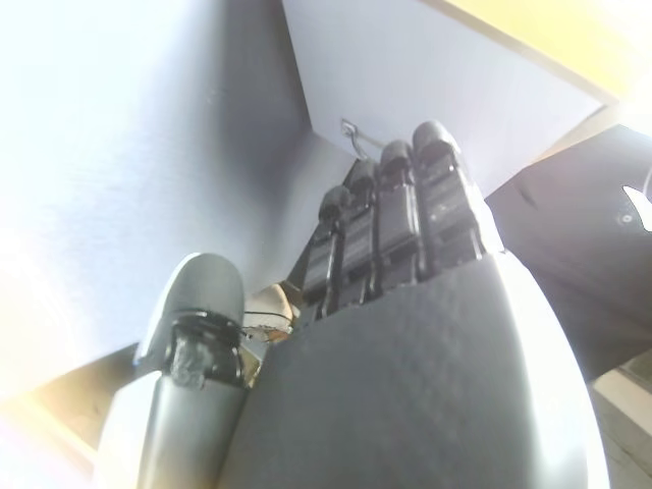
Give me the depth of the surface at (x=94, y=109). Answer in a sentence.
Seen from the camera, the surface at (x=94, y=109) lies at a depth of 20.1 cm.

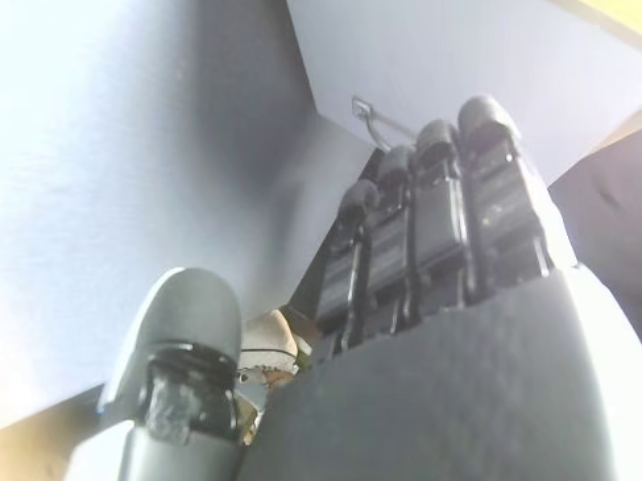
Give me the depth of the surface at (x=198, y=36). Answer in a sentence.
Seen from the camera, the surface at (x=198, y=36) lies at a depth of 30.2 cm.

